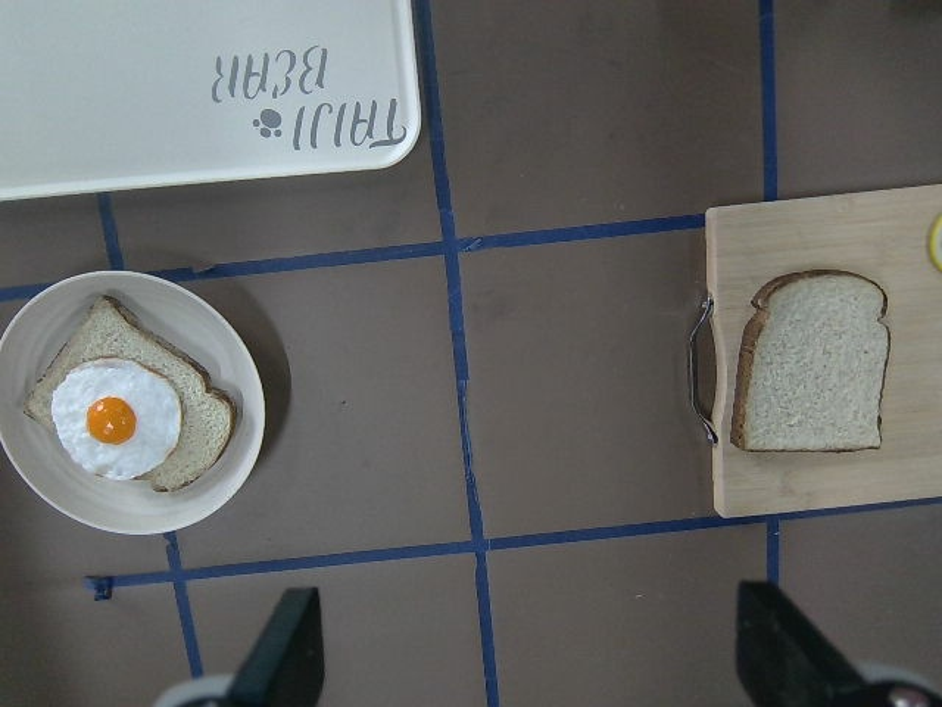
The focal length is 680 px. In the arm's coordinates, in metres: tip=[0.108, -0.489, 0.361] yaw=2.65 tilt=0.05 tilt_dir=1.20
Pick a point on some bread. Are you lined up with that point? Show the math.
Bread: pixel (816, 338)
Going straight down, the gripper lands at: (488, 364)
Gap right in the image ≈ 0.237 m
Gap up in the image ≈ 0.019 m
Image right, in the arm's axes = (cos(yaw), sin(yaw)) = (cos(2.65), sin(2.65)) = (-0.882, 0.472)
Image up, in the arm's axes = (-sin(yaw), cos(yaw)) = (-0.472, -0.882)
Move = gap right * image right + gap up * image up = 0.237 * (-0.882, 0.472) + 0.019 * (-0.472, -0.882) = (-0.218, 0.095) m
New position = tip + move = (0.108, -0.489) + (-0.218, 0.095) = (-0.110, -0.394) m
Distance to move = sqrt((-0.218)^2 + 0.095^2) = 0.238 m
Lined up (within 0.02 m)? 0.238 >= 0.02, so no
